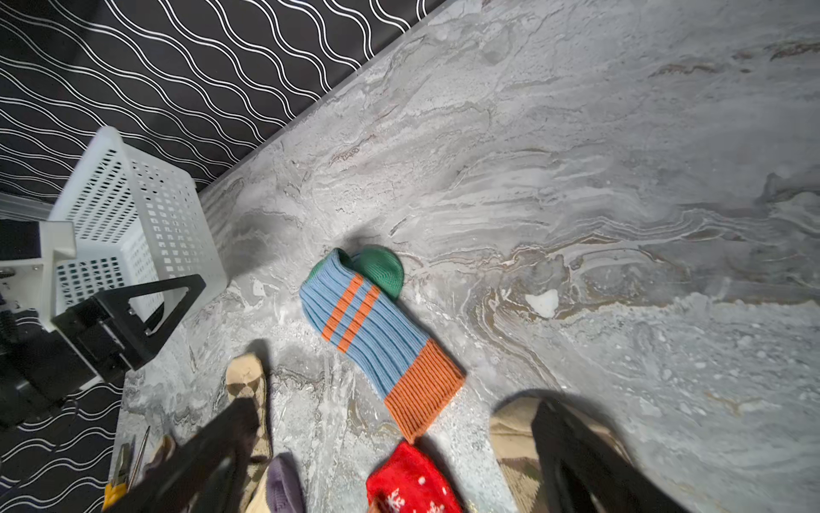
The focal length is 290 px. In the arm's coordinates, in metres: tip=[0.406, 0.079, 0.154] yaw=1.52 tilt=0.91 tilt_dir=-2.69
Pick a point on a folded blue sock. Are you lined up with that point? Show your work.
Folded blue sock: at (367, 319)
Where the gripper would land if lowered straight down: (504, 380)
Error right in the picture ≈ -0.113 m
Error up in the picture ≈ 0.044 m
Picture right, in the arm's axes = (cos(yaw), sin(yaw)) = (cos(1.52), sin(1.52)) = (0.051, 0.999)
Picture up, in the arm's axes = (-sin(yaw), cos(yaw)) = (-0.999, 0.051)
Move = error right × picture right + error up × picture up = -0.113 × (0.051, 0.999) + 0.044 × (-0.999, 0.051) = (-0.050, -0.111) m
Target = tip + move = (0.406, 0.079) + (-0.050, -0.111) = (0.356, -0.032) m
Distance to move = √((-0.050)² + (-0.111)²) = 0.122 m
Lined up (within 0.02 m)? 0.122 ≥ 0.02, so no
